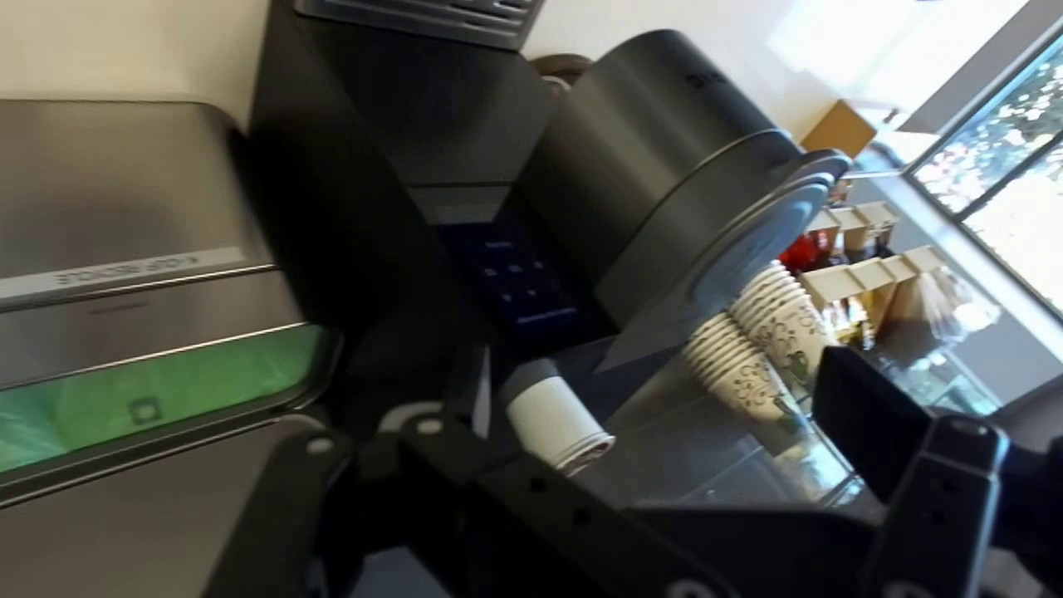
Give me the range from the camera to the small white cup seen at (x=555, y=414).
322 millimeters.
Does the small white cup seen at (x=555, y=414) fit in 89 millimeters of space side to side?
Yes.
How long is the small white cup seen at (x=555, y=414) at its longest point?
62 millimeters.
